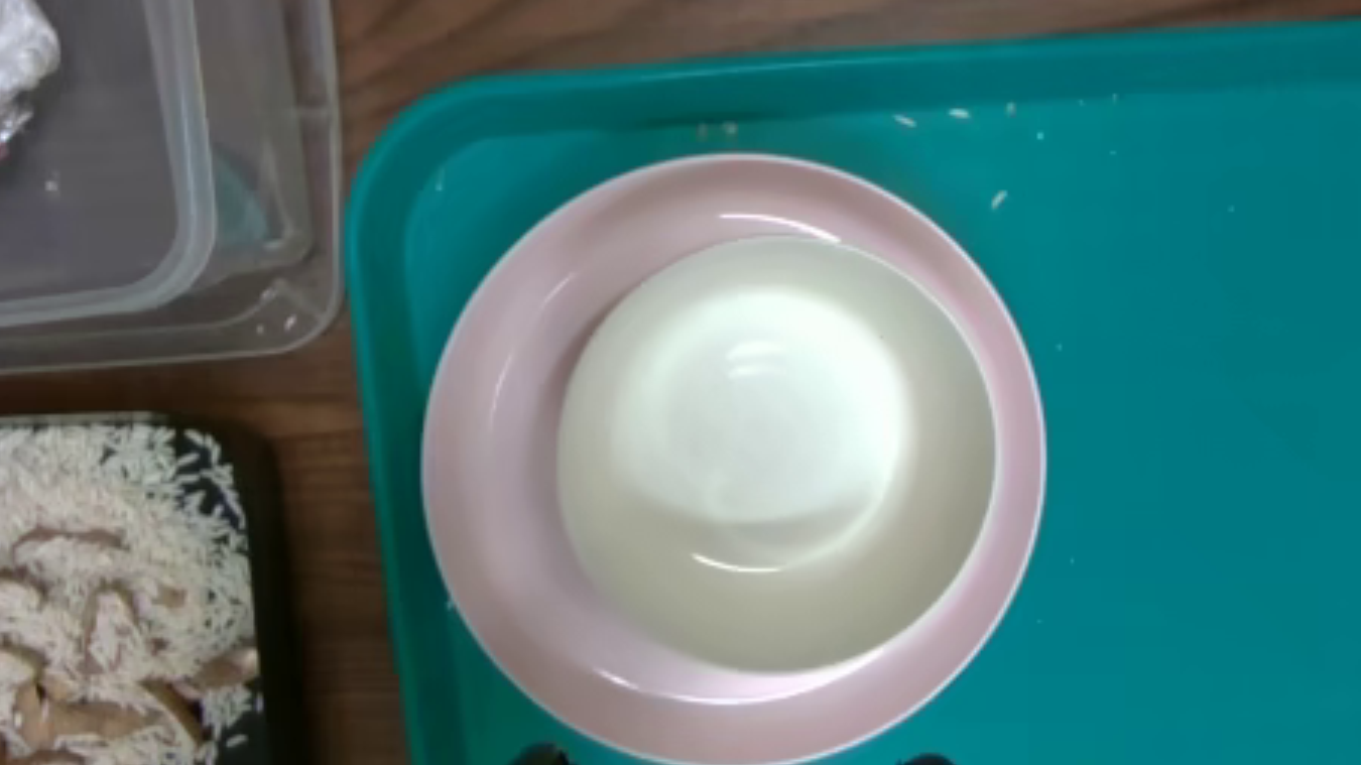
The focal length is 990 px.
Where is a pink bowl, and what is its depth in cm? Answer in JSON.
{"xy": [682, 712], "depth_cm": 31.3}
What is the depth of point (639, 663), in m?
0.311
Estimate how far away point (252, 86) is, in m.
0.280
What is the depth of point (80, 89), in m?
0.282
